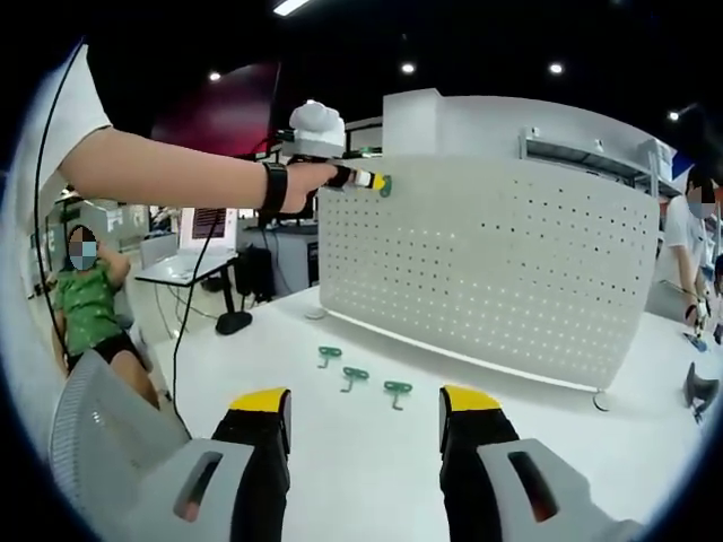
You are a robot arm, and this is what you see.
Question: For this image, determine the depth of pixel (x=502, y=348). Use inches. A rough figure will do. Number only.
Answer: 15

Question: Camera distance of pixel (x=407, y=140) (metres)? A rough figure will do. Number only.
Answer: 2.44

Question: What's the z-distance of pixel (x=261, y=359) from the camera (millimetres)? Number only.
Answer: 401

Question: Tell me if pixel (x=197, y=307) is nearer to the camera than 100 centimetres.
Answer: no

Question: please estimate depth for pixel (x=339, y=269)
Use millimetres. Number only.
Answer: 552

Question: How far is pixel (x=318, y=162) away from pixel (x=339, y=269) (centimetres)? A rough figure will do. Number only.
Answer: 30

